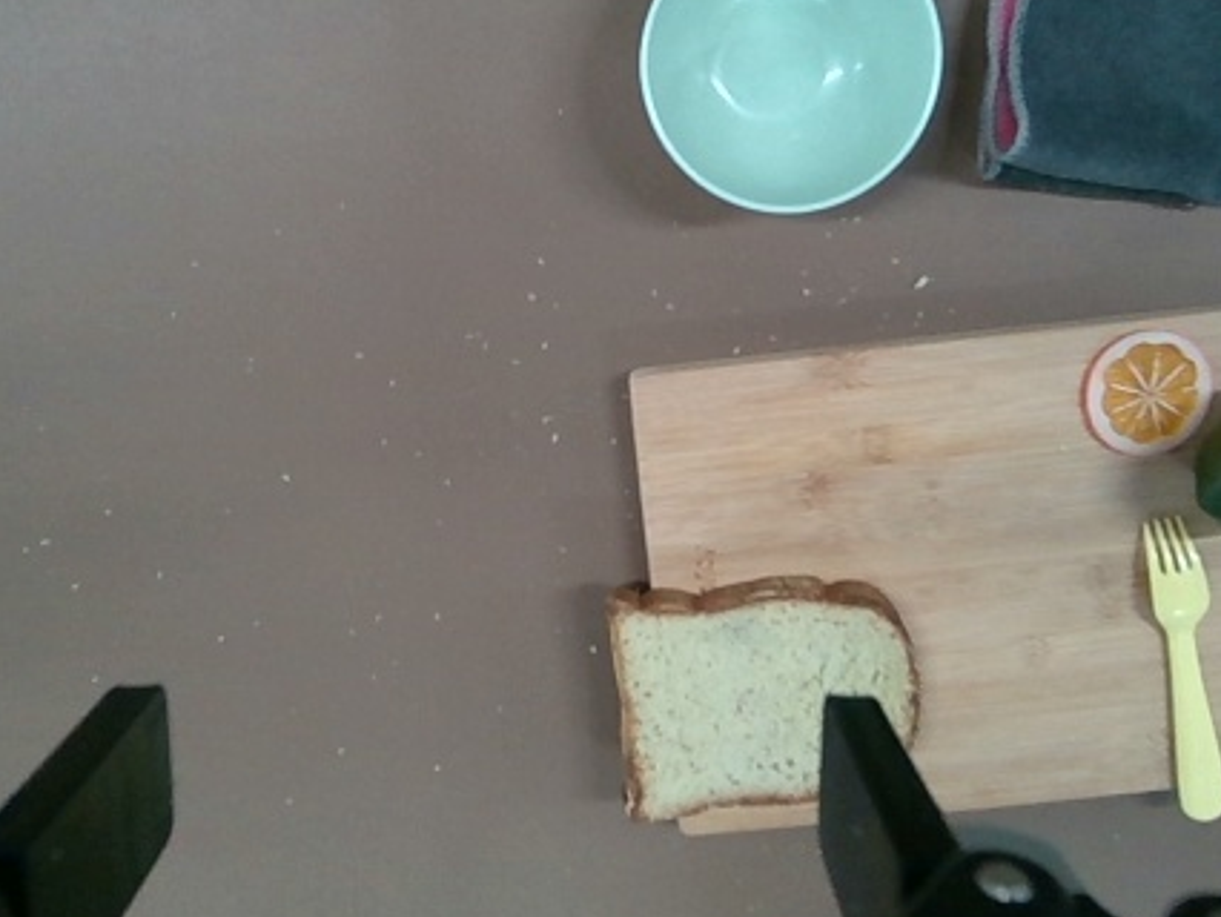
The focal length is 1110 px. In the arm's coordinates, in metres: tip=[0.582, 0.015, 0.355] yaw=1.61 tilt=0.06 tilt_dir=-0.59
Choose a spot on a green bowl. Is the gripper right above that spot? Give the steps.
Green bowl: pixel (792, 61)
Where the gripper would land: (571, 321)
Offset right in the picture ≈ 0.097 m
Offset up in the picture ≈ 0.116 m
Picture right, in the arm's axes = (cos(yaw), sin(yaw)) = (cos(1.61), sin(1.61)) = (-0.039, 0.999)
Picture up, in the arm's axes = (-sin(yaw), cos(yaw)) = (-0.999, -0.039)
Move = offset right × picture right + offset up × picture up = 0.097 × (-0.039, 0.999) + 0.116 × (-0.999, -0.039) = (-0.120, 0.092) m
Goal = tip + move = (0.582, 0.015) + (-0.120, 0.092) = (0.462, 0.107) m
Length of the move = √((-0.120)² + 0.092²) = 0.151 m
Lined up (within 0.02 m)? 0.151 ≥ 0.02, so no
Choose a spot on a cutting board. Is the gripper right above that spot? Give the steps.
Cutting board: pixel (912, 485)
Where the gripper would land: (571, 321)
Offset right in the picture ≈ 0.158 m
Offset up in the picture ≈ -0.077 m
Picture right, in the arm's axes = (cos(yaw), sin(yaw)) = (cos(1.61), sin(1.61)) = (-0.039, 0.999)
Picture up, in the arm's axes = (-sin(yaw), cos(yaw)) = (-0.999, -0.039)
Move = offset right × picture right + offset up × picture up = 0.158 × (-0.039, 0.999) + (-0.077) × (-0.999, -0.039) = (0.071, 0.161) m
Goal = tip + move = (0.582, 0.015) + (0.071, 0.161) = (0.653, 0.176) m
Length of the move = √(0.071² + 0.161²) = 0.176 m
Lined up (within 0.02 m)? 0.176 ≥ 0.02, so no
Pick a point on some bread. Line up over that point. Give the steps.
Bread: pixel (758, 697)
Where the gripper would land: (571, 321)
Offset right in the picture ≈ 0.085 m
Offset up in the picture ≈ -0.174 m
Picture right, in the arm's axes = (cos(yaw), sin(yaw)) = (cos(1.61), sin(1.61)) = (-0.039, 0.999)
Picture up, in the arm's axes = (-sin(yaw), cos(yaw)) = (-0.999, -0.039)
Move = offset right × picture right + offset up × picture up = 0.085 × (-0.039, 0.999) + (-0.174) × (-0.999, -0.039) = (0.171, 0.092) m
Goal = tip + move = (0.582, 0.015) + (0.171, 0.092) = (0.753, 0.107) m
Length of the move = √(0.171² + 0.092²) = 0.194 m
Already lined up (within 0.02 m)? 0.194 ≥ 0.02, so no
